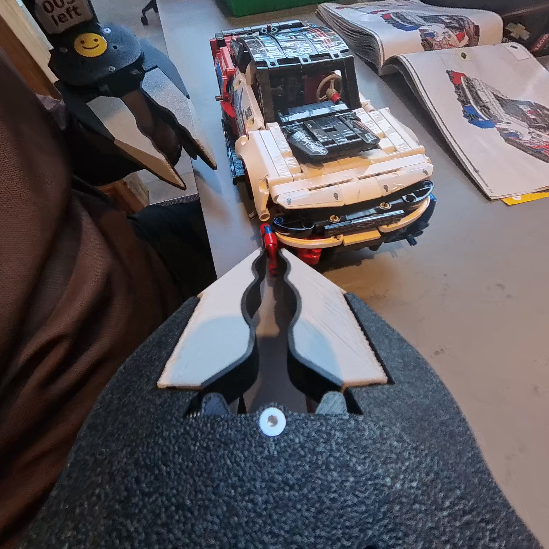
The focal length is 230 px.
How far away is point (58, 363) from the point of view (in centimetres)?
14.8

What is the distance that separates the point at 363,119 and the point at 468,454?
19.3cm

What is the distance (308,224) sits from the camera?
0.142 meters

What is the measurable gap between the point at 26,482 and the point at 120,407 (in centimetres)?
17.7

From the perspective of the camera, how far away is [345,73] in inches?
6.83

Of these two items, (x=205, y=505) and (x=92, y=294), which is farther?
(x=92, y=294)

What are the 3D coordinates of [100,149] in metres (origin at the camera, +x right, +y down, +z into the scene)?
(-0.190, -0.137, 0.252)

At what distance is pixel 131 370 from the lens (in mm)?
67

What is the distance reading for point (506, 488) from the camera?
124 millimetres

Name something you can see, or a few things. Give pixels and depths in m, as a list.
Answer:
- black bumper beam [356, 220]: 0.136 m
- blue pin [267, 229]: 0.145 m
- grey bench [445, 297]: 0.176 m

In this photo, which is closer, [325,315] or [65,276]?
[325,315]

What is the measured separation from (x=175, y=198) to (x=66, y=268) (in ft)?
3.492

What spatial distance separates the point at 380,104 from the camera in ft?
0.985

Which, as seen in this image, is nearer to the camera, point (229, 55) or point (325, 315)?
point (325, 315)

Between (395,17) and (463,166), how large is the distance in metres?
0.320

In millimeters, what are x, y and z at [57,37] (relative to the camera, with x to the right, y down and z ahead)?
(-180, -197, 191)

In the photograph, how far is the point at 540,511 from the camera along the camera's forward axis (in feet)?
0.392

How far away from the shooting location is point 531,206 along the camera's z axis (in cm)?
21.3
